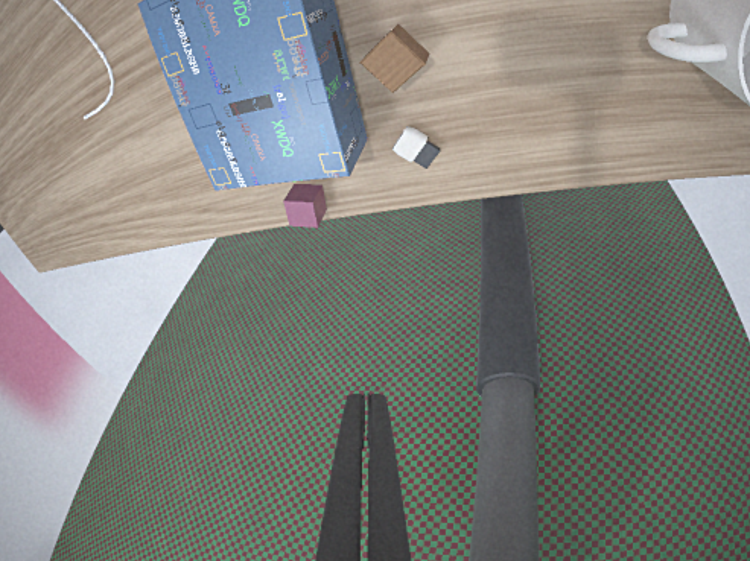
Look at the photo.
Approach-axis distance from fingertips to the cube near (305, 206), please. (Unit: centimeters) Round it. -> 22 cm.
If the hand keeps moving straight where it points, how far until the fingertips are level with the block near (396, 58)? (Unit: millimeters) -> 160 mm.
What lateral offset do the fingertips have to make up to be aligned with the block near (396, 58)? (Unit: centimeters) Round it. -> Right 2 cm.
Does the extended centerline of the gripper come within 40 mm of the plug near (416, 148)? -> Nope.
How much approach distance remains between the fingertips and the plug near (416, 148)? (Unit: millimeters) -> 200 mm.
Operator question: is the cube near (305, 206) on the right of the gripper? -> Nope.
